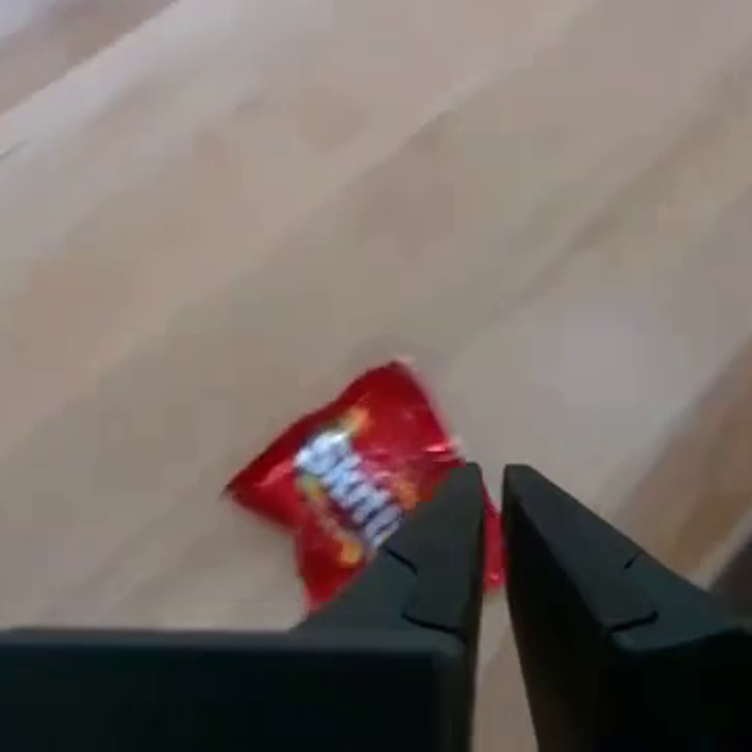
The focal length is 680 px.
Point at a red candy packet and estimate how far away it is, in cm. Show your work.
Position in the image: (356, 462)
Edges: (288, 528), (438, 418)
Size in pixels = sqrt((438 - 288)^2 + (528 - 418)^2) = 186 px
True size ≈ 5.7 cm
Depth = focal length * true size / size in pixels = 680 * 5.7 / 186 = 20.8 cm
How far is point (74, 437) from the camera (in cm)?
20.8
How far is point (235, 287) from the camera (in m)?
0.22
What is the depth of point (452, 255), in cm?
23.4
